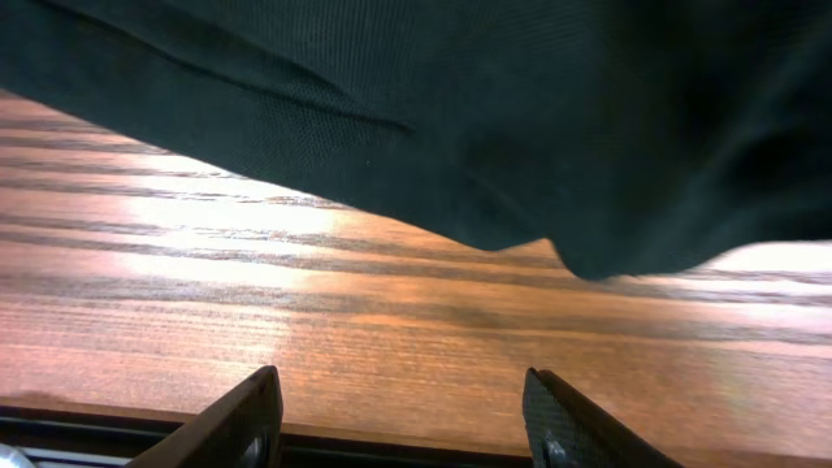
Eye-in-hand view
The horizontal offset in the image from the tool tip to the dark fabric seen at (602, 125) is five centimetres to the right.
Along the gripper's pointing direction, the dark fabric lies ahead of the fingertips by three centimetres.
